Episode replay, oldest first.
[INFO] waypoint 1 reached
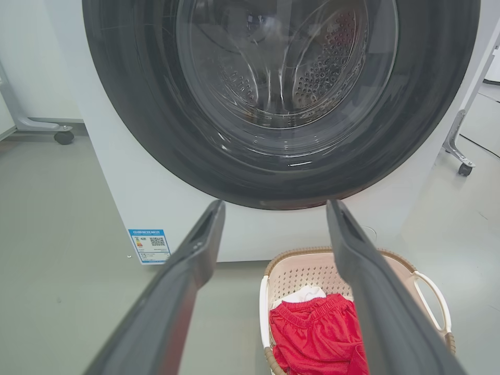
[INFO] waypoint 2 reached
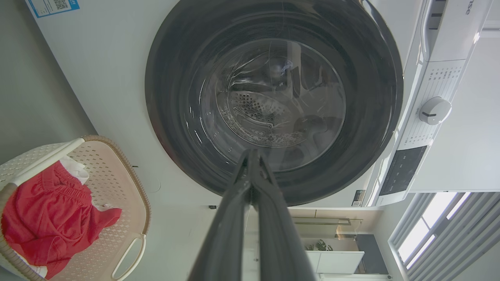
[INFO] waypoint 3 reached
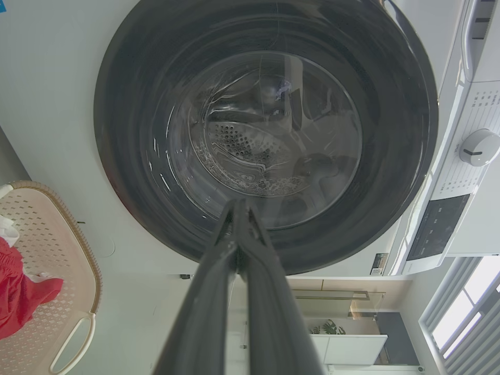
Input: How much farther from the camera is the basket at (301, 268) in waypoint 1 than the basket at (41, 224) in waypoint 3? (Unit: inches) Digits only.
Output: 4.1
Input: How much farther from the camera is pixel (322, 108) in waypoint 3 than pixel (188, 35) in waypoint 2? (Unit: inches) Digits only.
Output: 2.0
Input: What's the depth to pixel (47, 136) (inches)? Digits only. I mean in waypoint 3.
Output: 15.5
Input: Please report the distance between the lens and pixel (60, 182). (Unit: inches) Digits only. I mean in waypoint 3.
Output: 17.2
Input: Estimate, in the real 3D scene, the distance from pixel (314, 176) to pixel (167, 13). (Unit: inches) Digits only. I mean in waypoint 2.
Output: 16.9
